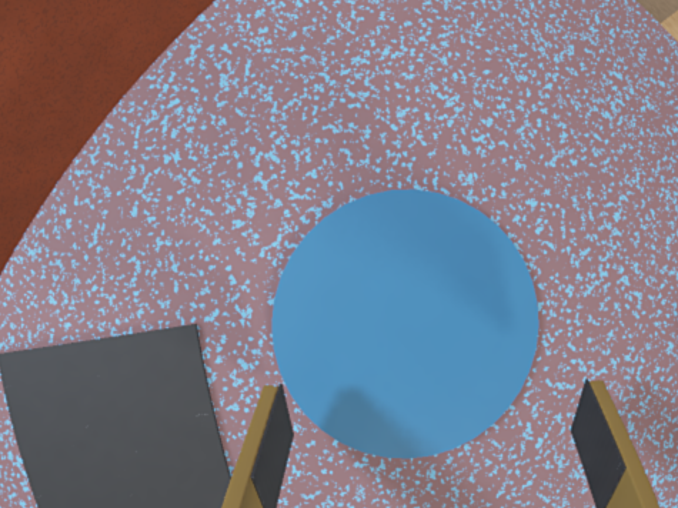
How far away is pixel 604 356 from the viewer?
0.17m

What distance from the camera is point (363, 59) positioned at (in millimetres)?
177

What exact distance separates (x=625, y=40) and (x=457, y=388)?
0.612 ft

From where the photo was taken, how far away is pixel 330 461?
0.17 meters

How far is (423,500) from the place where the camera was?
164 mm

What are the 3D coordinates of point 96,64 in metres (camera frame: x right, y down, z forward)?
(-0.274, -0.209, 0.441)

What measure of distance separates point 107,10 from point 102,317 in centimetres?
38.6

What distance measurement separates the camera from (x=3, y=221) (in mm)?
459

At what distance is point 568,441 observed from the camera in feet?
0.55

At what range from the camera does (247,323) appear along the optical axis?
16.8 centimetres

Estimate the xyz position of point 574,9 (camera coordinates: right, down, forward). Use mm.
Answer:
(110, -121, 183)

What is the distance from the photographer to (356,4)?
179 millimetres

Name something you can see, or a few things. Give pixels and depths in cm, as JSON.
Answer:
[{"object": "tile", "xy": [120, 445], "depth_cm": 16.1}, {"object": "coaster", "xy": [404, 324], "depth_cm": 16.5}]

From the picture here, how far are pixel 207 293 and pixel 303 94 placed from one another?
0.08 metres

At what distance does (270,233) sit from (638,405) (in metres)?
0.18
